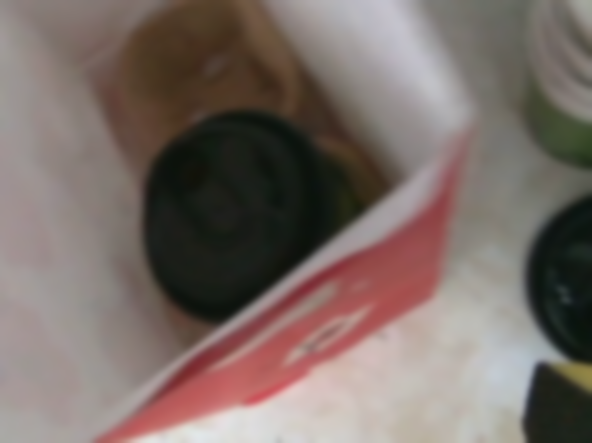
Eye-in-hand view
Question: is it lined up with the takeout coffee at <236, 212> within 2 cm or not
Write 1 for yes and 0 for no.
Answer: 0

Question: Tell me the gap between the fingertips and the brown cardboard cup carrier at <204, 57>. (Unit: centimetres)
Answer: 29.6 cm

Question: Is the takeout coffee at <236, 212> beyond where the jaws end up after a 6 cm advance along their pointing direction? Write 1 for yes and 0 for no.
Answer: 1

